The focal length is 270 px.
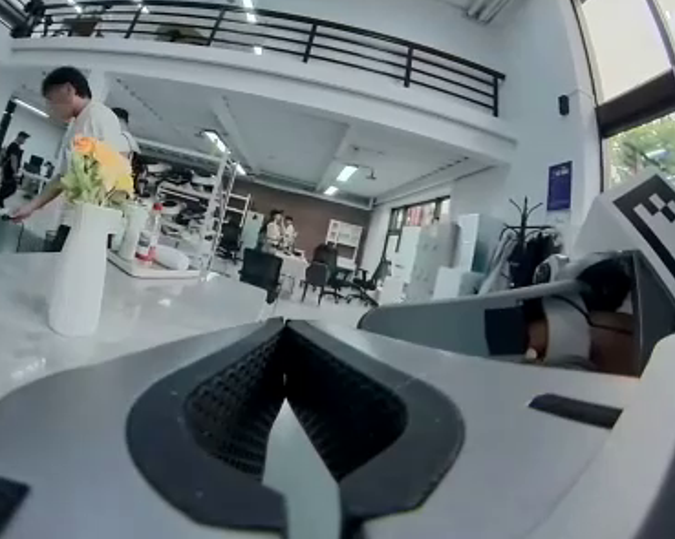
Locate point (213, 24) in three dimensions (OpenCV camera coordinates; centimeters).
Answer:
(-161.6, -329.5, 251.2)

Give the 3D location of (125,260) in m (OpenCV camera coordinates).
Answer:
(-0.710, 0.009, 0.781)

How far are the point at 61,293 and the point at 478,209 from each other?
426.8 centimetres

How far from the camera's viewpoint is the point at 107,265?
749mm

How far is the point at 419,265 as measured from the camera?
14.004 ft

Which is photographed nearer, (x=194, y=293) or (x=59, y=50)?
(x=194, y=293)

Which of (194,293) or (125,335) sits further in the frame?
(194,293)

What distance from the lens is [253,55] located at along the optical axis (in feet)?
7.647

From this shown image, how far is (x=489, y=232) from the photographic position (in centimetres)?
314.6

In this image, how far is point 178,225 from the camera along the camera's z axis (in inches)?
108.08

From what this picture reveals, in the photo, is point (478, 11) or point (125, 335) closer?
point (125, 335)

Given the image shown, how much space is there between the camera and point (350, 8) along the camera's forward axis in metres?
2.873

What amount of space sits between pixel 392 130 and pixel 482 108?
1.516m

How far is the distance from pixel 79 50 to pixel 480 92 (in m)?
5.677

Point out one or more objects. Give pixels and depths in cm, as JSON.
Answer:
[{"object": "vase", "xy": [79, 267], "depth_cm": 35.2}]

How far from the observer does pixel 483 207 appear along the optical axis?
3.615 m

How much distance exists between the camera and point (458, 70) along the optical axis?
3028mm

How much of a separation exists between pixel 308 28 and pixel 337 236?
462.6cm
